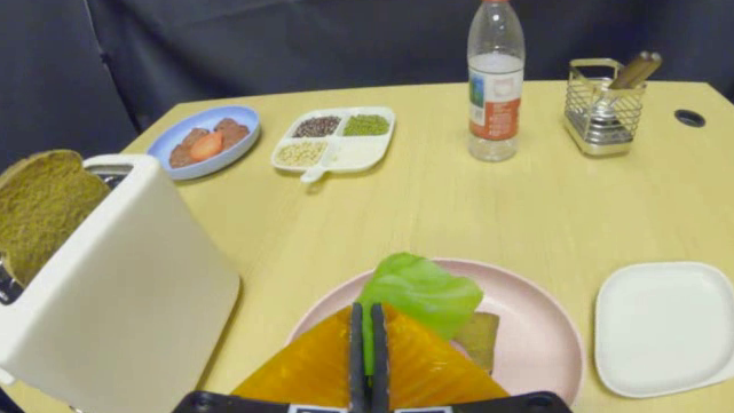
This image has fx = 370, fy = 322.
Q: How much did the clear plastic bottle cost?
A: I can't tell the bottle's price from this photo.
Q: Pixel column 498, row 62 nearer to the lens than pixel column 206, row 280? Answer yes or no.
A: no
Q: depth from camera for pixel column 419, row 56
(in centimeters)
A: 69.6
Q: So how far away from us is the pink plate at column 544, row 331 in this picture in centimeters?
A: 23.5
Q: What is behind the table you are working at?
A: A dark cloth or curtain hangs behind the table.
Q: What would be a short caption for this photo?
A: Robot gripper over a plate of food
